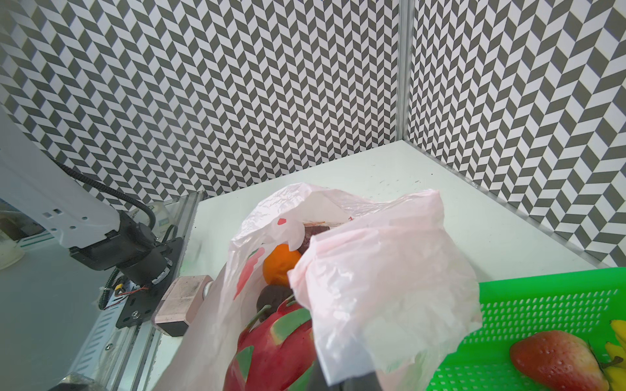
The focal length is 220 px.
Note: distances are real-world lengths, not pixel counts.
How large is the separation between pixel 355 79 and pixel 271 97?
10.20 inches

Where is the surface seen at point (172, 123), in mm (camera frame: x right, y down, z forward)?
(-429, -202, 592)

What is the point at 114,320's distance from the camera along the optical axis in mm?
400

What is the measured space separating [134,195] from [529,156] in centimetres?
101.4

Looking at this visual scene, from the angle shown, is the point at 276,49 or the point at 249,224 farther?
the point at 276,49

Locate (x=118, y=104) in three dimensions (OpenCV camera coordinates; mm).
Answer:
(-528, -229, 542)

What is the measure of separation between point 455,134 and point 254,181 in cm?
61.7

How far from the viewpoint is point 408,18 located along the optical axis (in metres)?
0.611

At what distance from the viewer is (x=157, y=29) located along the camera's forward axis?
492mm

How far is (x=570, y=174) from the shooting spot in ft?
1.189

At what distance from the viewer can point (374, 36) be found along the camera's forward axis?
62.3cm

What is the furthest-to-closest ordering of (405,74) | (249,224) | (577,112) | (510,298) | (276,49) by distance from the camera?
(405,74)
(276,49)
(577,112)
(510,298)
(249,224)

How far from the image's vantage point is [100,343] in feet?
1.218

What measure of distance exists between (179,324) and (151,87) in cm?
53.2

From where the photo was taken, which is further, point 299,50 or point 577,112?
point 299,50

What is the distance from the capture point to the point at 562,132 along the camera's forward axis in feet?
1.174

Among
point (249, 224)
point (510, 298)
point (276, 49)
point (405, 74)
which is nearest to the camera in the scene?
point (249, 224)

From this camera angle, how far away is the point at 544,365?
24.4cm

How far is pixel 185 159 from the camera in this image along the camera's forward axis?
0.649 meters

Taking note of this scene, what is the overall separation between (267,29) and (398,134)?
510 mm

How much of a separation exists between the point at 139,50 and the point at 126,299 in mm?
513

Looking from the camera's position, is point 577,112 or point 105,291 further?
point 105,291

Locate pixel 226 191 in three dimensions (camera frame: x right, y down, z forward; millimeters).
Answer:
(-350, -35, 733)
